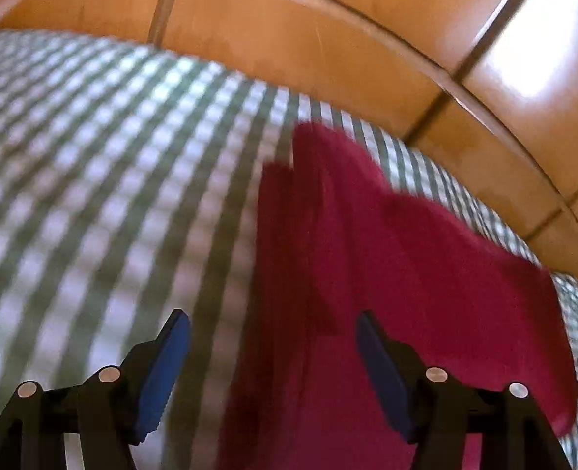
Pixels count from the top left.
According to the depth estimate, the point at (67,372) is 9.8 cm from the camera.
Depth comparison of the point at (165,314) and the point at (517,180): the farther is the point at (517,180).
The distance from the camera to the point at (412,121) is 38.4 cm.
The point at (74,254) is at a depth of 13.2 cm.
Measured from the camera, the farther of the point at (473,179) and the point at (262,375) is the point at (473,179).
